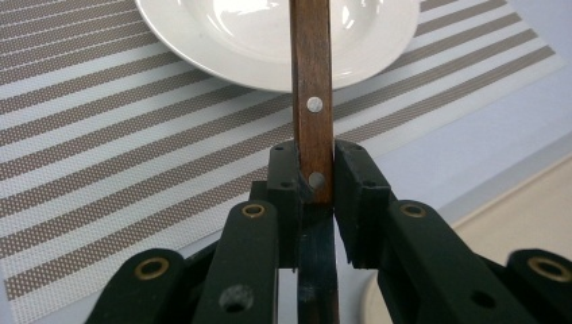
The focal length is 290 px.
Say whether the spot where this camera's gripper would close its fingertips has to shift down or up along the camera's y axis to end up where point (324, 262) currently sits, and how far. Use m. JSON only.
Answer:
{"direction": "down", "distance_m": 0.031}

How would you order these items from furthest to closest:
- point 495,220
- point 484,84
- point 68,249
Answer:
point 484,84 → point 495,220 → point 68,249

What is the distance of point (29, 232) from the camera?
0.162 meters

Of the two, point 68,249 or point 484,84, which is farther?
point 484,84

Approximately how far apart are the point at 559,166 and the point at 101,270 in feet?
1.045

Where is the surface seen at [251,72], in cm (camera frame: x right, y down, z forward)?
(-2.2, -5.6, 18.3)

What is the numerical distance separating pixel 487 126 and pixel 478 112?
0.013 m

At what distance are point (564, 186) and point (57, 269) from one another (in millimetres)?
337

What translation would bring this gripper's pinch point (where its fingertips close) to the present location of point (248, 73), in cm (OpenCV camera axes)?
(-3.3, -5.7, 7.0)

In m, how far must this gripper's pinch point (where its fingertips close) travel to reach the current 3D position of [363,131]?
0.116

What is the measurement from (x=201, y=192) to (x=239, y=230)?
0.406ft

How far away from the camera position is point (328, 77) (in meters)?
0.102

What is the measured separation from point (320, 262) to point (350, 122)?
0.456ft

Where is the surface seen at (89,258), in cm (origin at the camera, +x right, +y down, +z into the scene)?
(-10.9, 5.3, 16.1)

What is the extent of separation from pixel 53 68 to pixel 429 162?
27.5 cm

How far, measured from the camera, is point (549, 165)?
220 millimetres

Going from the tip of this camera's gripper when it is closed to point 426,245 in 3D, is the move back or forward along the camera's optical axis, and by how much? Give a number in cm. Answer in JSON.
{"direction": "back", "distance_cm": 5.1}

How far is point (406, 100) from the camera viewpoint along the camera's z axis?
0.756 ft

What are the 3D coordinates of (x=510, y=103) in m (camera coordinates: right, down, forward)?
(0.189, -0.050, 0.245)

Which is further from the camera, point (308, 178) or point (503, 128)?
point (503, 128)

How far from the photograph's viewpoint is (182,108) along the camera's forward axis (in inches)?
7.96

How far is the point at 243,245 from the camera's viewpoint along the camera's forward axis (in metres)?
0.062

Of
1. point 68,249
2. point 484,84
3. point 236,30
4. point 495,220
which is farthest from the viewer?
point 484,84

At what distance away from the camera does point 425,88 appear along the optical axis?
0.780 ft

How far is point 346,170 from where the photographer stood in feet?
0.292

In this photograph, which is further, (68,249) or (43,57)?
(43,57)

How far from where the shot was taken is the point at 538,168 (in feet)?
0.733
